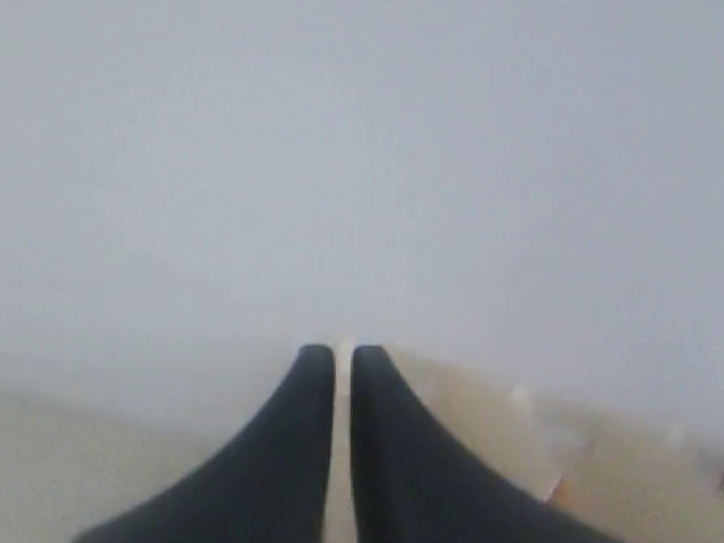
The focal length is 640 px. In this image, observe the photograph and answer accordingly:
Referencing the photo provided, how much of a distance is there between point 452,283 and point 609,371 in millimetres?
156

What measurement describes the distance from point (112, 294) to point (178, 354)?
0.233 ft

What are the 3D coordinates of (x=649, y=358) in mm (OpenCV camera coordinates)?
(239, 72, 544)

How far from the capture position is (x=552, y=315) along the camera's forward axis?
0.527 meters

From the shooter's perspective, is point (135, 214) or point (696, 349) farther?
point (696, 349)

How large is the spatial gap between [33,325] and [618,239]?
468 mm

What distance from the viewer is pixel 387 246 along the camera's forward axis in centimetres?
50.2

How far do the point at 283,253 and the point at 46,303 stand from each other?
0.628 ft

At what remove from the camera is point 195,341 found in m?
0.521

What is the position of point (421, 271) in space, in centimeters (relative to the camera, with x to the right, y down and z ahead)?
(4.7, 0.0, 51.0)

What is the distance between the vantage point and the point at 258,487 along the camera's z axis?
0.226 feet

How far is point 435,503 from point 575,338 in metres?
0.498

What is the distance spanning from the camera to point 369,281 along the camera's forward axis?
510mm

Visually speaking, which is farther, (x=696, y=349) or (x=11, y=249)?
(x=696, y=349)

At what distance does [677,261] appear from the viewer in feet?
1.694

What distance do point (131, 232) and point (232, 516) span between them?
460 millimetres

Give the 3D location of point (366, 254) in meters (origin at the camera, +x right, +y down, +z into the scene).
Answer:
(0.004, -0.013, 0.503)

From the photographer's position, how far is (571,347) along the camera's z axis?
53.7 cm

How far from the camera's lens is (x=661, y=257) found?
0.515 meters

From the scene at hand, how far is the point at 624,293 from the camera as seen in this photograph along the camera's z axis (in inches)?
20.61
